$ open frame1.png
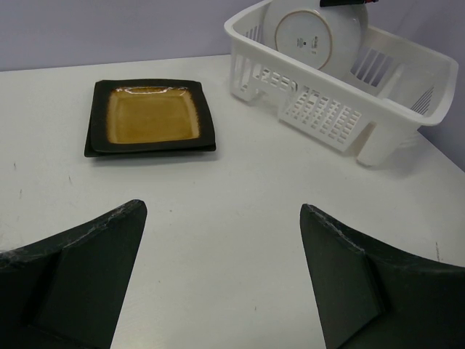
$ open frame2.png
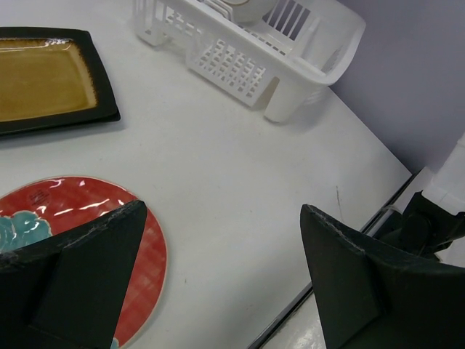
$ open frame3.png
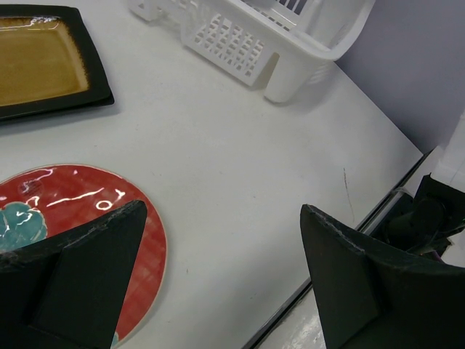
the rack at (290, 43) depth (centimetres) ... 40
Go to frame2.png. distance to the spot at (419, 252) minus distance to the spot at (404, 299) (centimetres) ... 33
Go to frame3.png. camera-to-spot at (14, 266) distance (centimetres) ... 6
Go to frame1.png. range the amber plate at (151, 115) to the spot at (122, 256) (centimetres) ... 44
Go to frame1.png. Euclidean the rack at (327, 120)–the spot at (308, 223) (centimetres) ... 43
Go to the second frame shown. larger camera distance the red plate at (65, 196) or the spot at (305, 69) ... spot at (305, 69)
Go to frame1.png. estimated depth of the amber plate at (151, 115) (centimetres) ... 52
